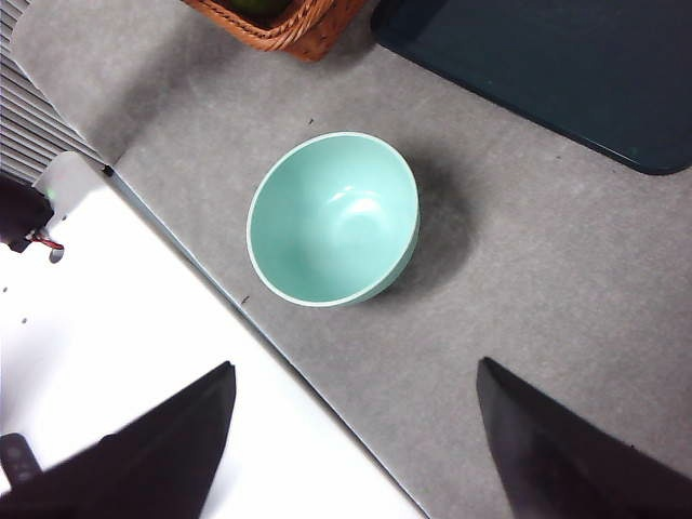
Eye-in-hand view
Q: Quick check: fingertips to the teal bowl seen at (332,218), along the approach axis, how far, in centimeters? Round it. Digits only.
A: 25
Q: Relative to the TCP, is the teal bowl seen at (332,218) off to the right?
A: No.
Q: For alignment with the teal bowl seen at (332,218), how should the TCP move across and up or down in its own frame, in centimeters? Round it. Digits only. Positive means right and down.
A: [-2, 3]
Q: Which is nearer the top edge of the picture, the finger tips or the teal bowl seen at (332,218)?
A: The teal bowl seen at (332,218).
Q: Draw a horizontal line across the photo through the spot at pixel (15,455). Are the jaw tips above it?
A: Yes.
